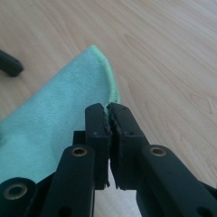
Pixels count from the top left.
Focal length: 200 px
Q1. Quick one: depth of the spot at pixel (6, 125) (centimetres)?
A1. 19.8 centimetres

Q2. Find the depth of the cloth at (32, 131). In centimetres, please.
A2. 19.7 centimetres

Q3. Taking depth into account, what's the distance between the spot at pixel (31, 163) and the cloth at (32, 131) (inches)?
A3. 1.3 inches

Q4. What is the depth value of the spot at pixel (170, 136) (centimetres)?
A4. 21.4 centimetres

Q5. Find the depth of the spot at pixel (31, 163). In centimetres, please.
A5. 18.2 centimetres

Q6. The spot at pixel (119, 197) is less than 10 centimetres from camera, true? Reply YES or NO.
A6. NO

